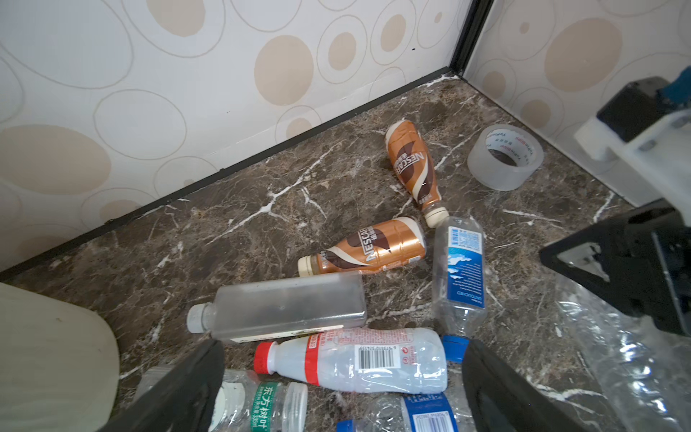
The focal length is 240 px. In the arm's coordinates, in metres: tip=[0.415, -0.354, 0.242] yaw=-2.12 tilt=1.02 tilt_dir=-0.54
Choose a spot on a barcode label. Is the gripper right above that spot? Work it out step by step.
Barcode label: at (379, 357)
Spot straight below the gripper: (343, 368)
Error right in the picture ≈ 0.037 m
Error up in the picture ≈ 0.009 m
Picture right, in the arm's axes = (cos(yaw), sin(yaw)) = (cos(-2.12), sin(-2.12)) = (-0.522, -0.853)
Picture up, in the arm's axes = (-sin(yaw), cos(yaw)) = (0.853, -0.522)
Move = error right × picture right + error up × picture up = 0.037 × (-0.522, -0.853) + 0.009 × (0.853, -0.522) = (-0.012, -0.036) m
Goal = tip + move = (0.415, -0.354) + (-0.012, -0.036) = (0.403, -0.390) m
Distance to move = √((-0.012)² + (-0.036)²) = 0.038 m
Lined up (within 0.02 m)? 0.038 ≥ 0.02, so no
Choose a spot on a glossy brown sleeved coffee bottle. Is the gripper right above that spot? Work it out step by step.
Glossy brown sleeved coffee bottle: at (373, 248)
Spot straight below the gripper: (343, 368)
Error right in the picture ≈ 0.038 m
Error up in the picture ≈ 0.118 m
Picture right, in the arm's axes = (cos(yaw), sin(yaw)) = (cos(-2.12), sin(-2.12)) = (-0.522, -0.853)
Picture up, in the arm's axes = (-sin(yaw), cos(yaw)) = (0.853, -0.522)
Move = error right × picture right + error up × picture up = 0.038 × (-0.522, -0.853) + 0.118 × (0.853, -0.522) = (0.081, -0.094) m
Goal = tip + move = (0.415, -0.354) + (0.081, -0.094) = (0.496, -0.448) m
Distance to move = √(0.081² + (-0.094)²) = 0.124 m
Lined up (within 0.02 m)? 0.124 ≥ 0.02, so no
